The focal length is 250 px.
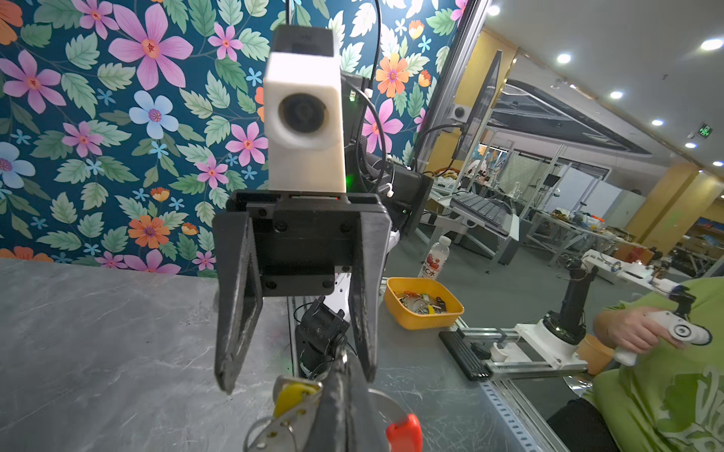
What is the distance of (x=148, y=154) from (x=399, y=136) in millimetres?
614

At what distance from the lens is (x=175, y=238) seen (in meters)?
0.666

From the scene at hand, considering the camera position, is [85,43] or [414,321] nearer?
[85,43]

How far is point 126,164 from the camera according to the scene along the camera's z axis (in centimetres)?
57.0

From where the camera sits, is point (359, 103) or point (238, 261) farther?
point (359, 103)

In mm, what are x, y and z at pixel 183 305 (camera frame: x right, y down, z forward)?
(-365, 161, 566)

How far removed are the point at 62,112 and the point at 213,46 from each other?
12.76 inches

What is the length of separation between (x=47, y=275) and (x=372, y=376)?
2.474ft

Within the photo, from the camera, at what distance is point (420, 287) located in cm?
87.7

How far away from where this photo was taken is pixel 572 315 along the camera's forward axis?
2.523 feet

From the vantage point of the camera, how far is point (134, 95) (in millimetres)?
523

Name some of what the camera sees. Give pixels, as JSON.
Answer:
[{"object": "yellow-tagged key", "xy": [293, 393]}]

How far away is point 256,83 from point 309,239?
53.8cm

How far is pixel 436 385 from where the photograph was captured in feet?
1.938

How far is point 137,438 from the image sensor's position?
0.353 m

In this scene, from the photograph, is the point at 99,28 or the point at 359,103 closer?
the point at 359,103

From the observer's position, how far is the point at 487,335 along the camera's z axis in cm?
79.7

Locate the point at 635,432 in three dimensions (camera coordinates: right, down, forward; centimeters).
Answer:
(70.4, 46.3, 61.5)
